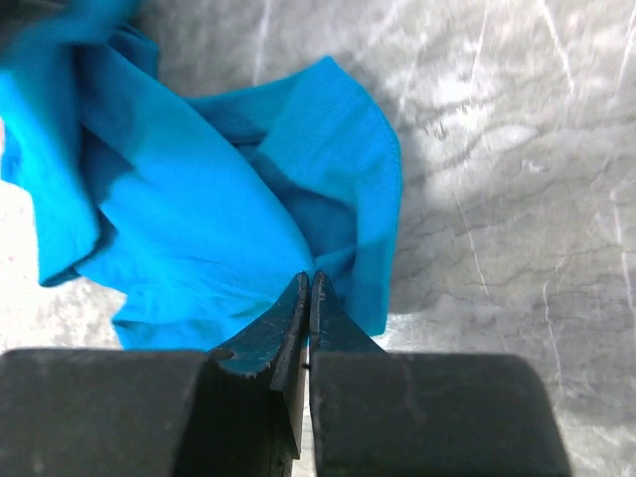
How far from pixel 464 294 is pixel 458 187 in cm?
4.0

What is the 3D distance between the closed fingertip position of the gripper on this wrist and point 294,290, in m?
0.02

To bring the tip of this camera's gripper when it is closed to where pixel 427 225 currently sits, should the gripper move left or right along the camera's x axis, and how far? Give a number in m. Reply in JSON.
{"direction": "right", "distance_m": 0.044}

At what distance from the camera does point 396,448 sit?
0.03m

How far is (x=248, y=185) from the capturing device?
0.16m

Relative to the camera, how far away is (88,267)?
25.9 centimetres

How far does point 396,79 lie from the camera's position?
146mm

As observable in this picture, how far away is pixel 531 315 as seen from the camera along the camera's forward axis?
0.13m

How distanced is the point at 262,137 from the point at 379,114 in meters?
0.05

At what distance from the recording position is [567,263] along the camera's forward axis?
0.407 ft

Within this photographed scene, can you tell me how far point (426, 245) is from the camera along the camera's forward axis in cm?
14.9

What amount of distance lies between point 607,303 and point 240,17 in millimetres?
188

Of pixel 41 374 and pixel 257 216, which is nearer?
pixel 41 374

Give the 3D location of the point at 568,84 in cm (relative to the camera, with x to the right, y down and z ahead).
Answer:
(7.3, -4.6, 11.7)

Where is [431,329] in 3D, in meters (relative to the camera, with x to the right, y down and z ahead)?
(0.041, 0.036, 0.153)

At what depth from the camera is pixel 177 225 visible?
179 mm

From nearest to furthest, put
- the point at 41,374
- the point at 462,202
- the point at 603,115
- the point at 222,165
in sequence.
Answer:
the point at 41,374 < the point at 603,115 < the point at 462,202 < the point at 222,165

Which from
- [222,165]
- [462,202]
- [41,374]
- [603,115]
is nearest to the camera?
[41,374]

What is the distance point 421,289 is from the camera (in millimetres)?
153

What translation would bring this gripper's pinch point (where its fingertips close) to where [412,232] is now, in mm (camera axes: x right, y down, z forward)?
(39, -20, 2)

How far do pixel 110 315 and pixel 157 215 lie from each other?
0.506ft

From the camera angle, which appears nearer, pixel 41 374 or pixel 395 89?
pixel 41 374

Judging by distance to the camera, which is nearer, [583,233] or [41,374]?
[41,374]

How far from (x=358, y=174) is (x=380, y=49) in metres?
0.05

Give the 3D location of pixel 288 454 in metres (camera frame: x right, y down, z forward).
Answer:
(-0.008, 0.043, 0.077)

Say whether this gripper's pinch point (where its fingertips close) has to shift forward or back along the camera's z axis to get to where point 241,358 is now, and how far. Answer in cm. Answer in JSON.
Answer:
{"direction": "back", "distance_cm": 7.6}

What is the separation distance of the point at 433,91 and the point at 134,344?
0.21 metres
